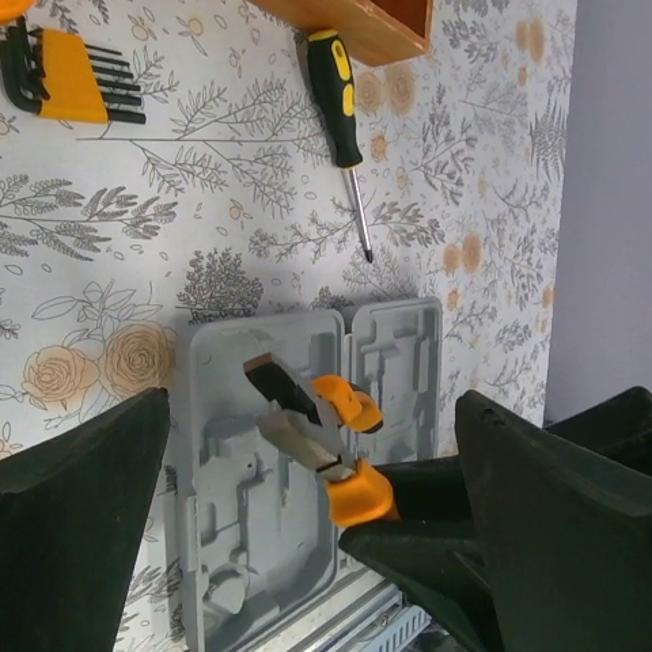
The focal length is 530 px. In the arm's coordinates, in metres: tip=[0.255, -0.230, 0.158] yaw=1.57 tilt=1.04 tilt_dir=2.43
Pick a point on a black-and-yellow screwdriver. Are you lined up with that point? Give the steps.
Black-and-yellow screwdriver: pixel (340, 109)
Where the gripper would land if lowered vertically: (294, 395)
Error right in the picture ≈ 0.164 m
Error up in the picture ≈ 0.128 m
Picture right, in the arm's axes = (cos(yaw), sin(yaw)) = (cos(1.57), sin(1.57)) = (0.001, 1.000)
Picture up, in the arm's axes = (-sin(yaw), cos(yaw)) = (-1.000, 0.001)
Move = error right · picture right + error up · picture up = 0.164 · (0.001, 1.000) + 0.128 · (-1.000, 0.001) = (-0.128, 0.164) m
Goal = tip + move = (0.255, -0.230) + (-0.128, 0.164) = (0.127, -0.066) m
Distance to move = √((-0.128)² + 0.164²) = 0.208 m
Lined up (within 0.02 m)? 0.208 ≥ 0.02, so no
